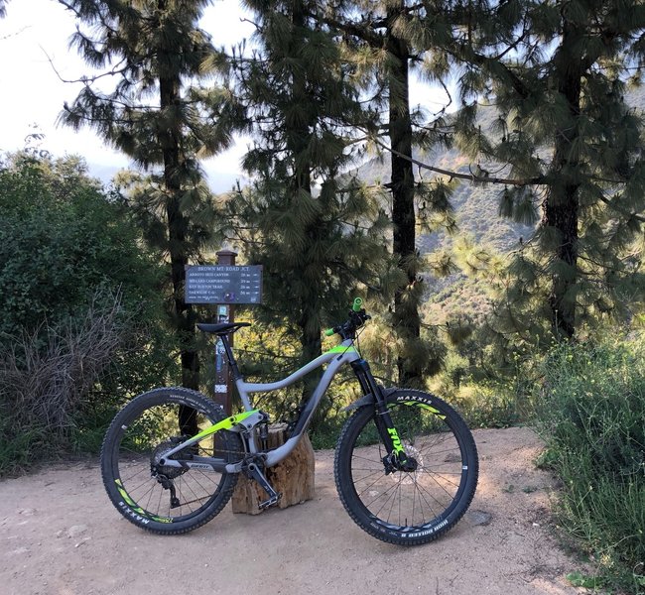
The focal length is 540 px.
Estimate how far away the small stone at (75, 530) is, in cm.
330.5
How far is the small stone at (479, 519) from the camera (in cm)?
303.9
